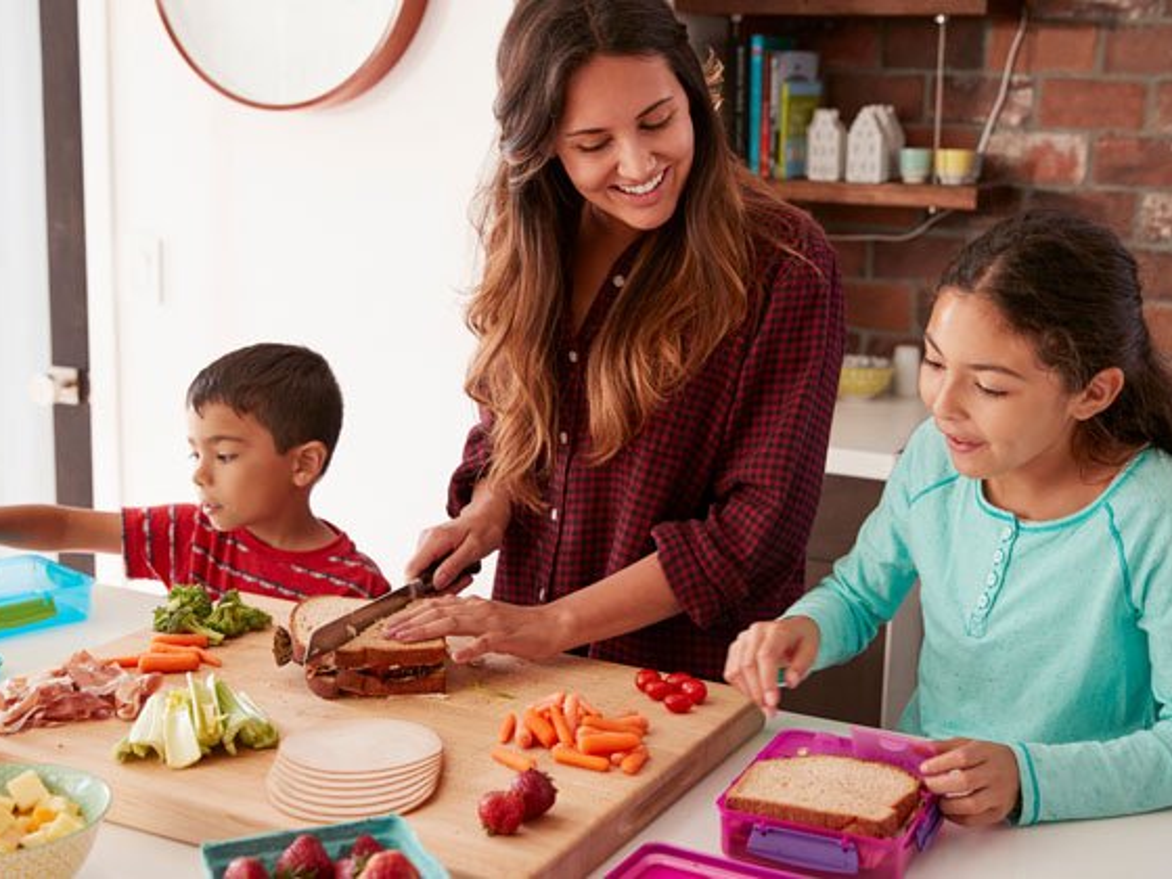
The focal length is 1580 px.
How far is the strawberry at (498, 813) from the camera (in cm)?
130.4
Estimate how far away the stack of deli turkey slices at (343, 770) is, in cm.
140.0
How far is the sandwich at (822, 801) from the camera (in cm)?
136.1
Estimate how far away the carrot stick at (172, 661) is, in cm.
168.0
